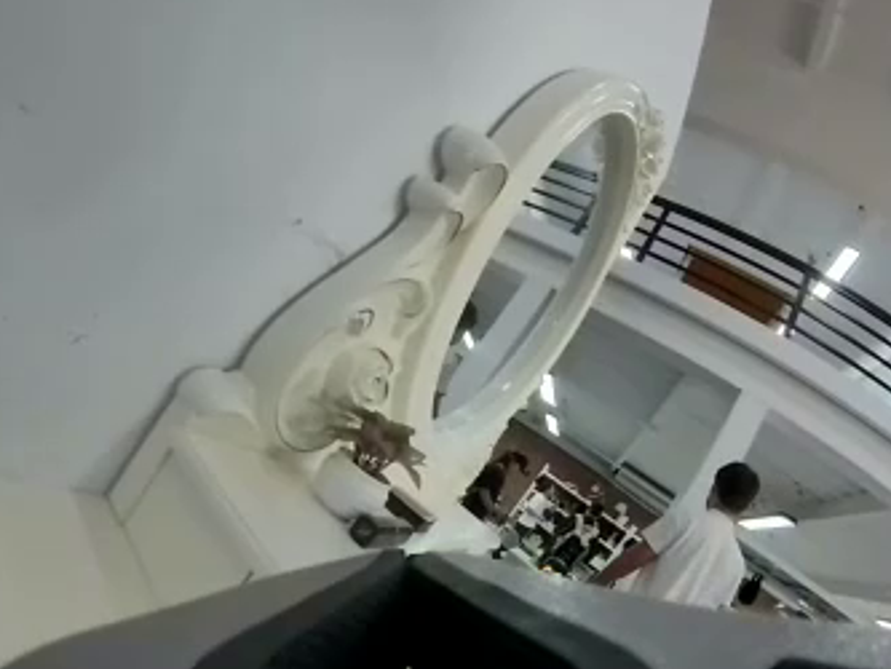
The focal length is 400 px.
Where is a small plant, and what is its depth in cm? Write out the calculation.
Location: (375, 440)
Edge pixels: (336, 427), (417, 462)
Size in pixels = sqrt((417 - 336)^2 + (462 - 427)^2) = 88 px
Actual size ≈ 7.1 cm
Depth = focal length * actual size / size in pixels = 400 * 7.1 / 88 = 32.3 cm
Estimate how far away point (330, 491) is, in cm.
29.8
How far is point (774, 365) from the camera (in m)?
2.165
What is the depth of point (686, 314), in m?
2.558
